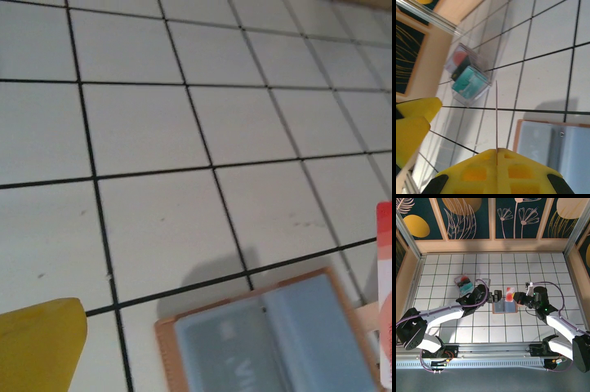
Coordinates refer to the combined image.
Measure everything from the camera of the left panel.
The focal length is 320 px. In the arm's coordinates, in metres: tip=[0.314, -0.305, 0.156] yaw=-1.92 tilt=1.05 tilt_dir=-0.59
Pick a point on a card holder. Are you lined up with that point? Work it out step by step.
Card holder: pixel (257, 343)
Going straight down, the gripper lands at: (155, 356)
Gap right in the picture ≈ 0.069 m
Gap up in the picture ≈ 0.010 m
Picture right, in the arm's axes = (cos(yaw), sin(yaw)) = (cos(-1.92), sin(-1.92)) = (-0.342, -0.940)
Picture up, in the arm's axes = (-sin(yaw), cos(yaw)) = (0.940, -0.342)
Move = gap right * picture right + gap up * picture up = 0.069 * (-0.342, -0.940) + 0.010 * (0.940, -0.342) = (-0.014, -0.068) m
Target = tip + move = (0.314, -0.305) + (-0.014, -0.068) = (0.300, -0.373) m
Length of the move = sqrt((-0.014)^2 + (-0.068)^2) = 0.069 m
Lined up (within 0.02 m)? 0.069 >= 0.02, so no
